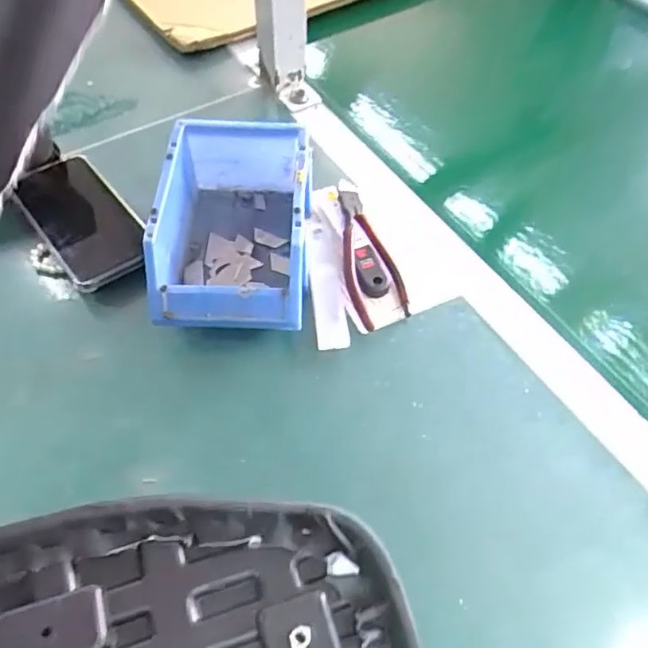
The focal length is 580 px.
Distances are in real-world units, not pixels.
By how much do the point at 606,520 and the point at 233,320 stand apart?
0.304 m

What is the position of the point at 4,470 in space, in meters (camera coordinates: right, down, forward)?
(-0.235, 0.108, 0.426)

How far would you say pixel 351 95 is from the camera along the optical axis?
115.0cm

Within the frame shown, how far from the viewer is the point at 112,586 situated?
0.971 ft

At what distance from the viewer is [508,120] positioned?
1.488m

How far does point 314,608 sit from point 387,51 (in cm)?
96.5

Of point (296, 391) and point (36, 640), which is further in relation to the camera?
point (296, 391)

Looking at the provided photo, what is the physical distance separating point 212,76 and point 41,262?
37.1 centimetres

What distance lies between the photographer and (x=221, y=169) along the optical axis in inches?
21.77

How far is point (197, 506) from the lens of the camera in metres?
0.307

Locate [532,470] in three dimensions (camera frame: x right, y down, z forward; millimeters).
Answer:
(150, 105, 417)

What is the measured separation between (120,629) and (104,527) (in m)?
0.050

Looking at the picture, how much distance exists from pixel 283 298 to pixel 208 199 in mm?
185

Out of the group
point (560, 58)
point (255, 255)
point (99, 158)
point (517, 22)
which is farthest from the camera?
point (560, 58)

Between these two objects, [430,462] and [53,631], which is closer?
[53,631]

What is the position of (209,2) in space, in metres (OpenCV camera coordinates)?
(-0.147, -0.413, 0.745)

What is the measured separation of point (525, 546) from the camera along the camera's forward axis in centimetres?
38.7

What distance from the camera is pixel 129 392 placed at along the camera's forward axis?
0.447 meters

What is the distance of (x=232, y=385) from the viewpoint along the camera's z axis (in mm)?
449

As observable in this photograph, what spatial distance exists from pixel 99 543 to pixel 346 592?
132 mm

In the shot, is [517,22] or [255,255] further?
[517,22]

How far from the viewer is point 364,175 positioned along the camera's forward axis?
2.090ft

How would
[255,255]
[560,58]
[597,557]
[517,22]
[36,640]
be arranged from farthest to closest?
[560,58]
[517,22]
[255,255]
[597,557]
[36,640]
